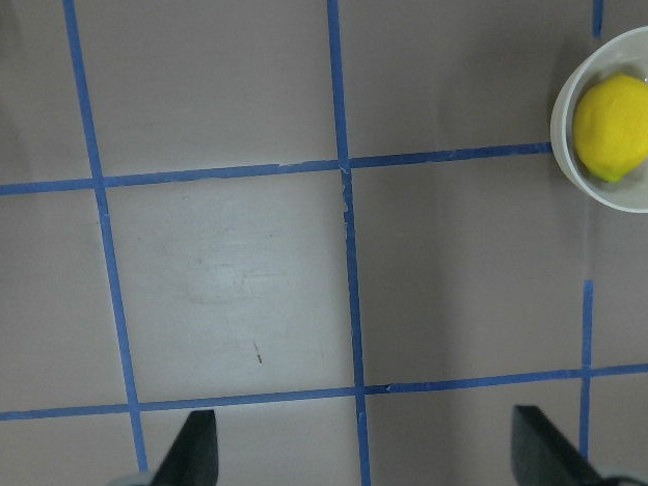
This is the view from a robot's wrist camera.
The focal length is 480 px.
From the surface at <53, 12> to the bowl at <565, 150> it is 46.4 centimetres.
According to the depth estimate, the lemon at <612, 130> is 40.4 centimetres from the camera.
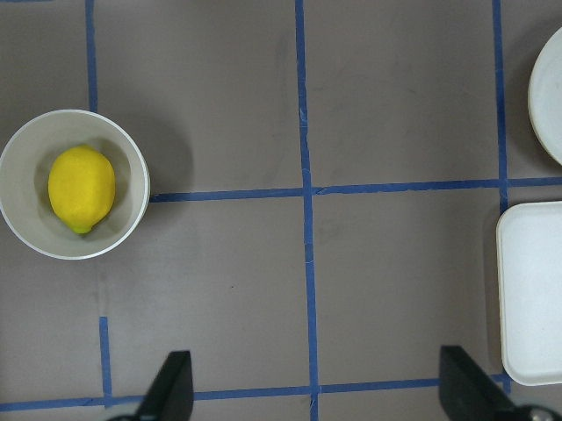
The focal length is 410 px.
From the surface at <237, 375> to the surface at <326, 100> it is 34.5 centimetres.
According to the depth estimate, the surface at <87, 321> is 48.2 centimetres from the camera.
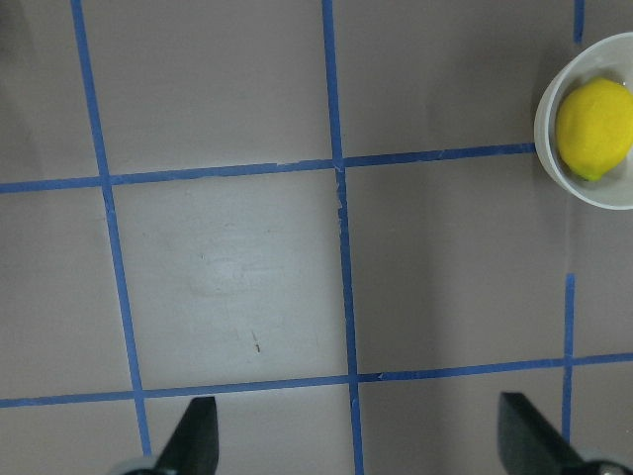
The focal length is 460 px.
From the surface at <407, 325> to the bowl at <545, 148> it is 22.3 centimetres.
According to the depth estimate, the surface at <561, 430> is 52.6 centimetres from the camera.
